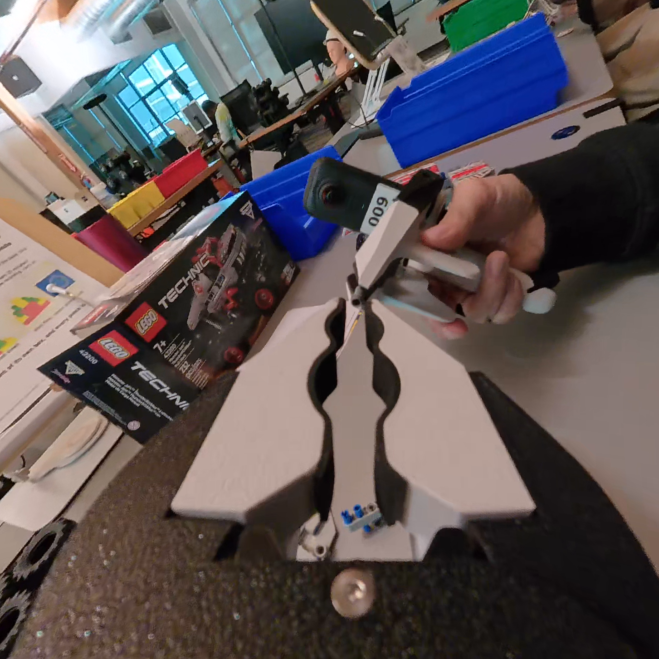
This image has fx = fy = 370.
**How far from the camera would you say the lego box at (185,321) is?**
41.5 cm

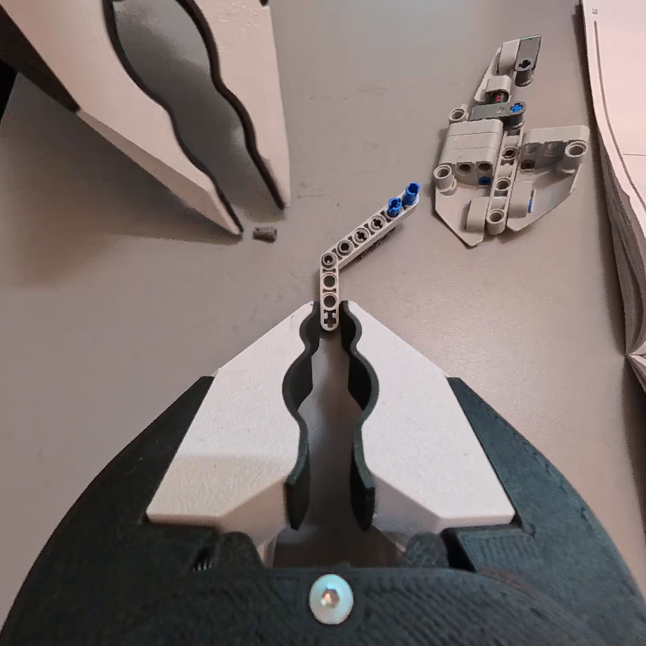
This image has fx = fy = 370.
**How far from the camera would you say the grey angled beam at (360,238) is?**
15.3 cm

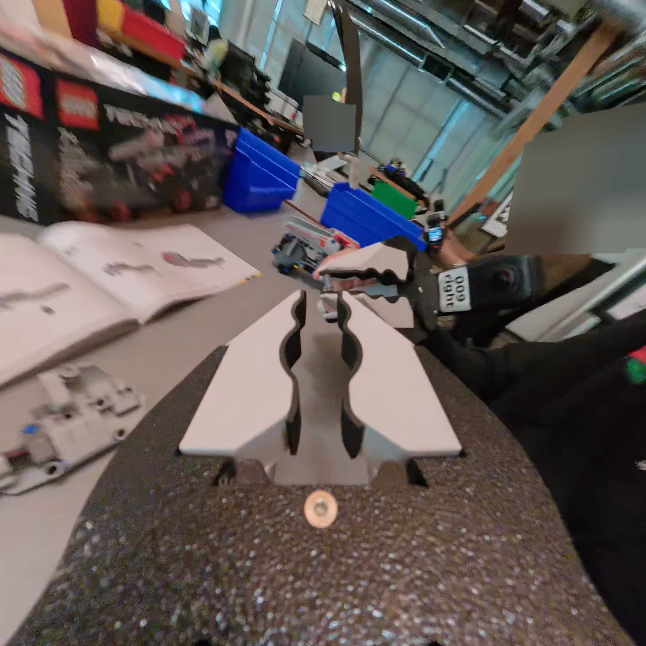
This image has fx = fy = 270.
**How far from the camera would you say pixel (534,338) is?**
362.4 cm

